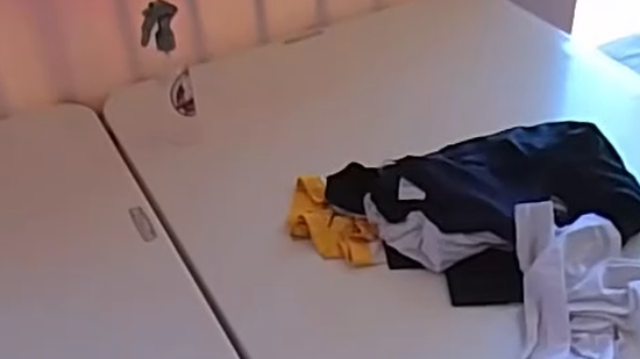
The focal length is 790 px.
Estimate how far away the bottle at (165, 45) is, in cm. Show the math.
Edge pixels: (158, 0), (181, 115)
Actual span: about 16.7 cm
Span in pixels = sqrt((181 - 158)^2 + (115 - 0)^2) = 117 px
Distance = focal length * actual span / span in pixels = 790 * 16.7 / 117 = 112.8 cm
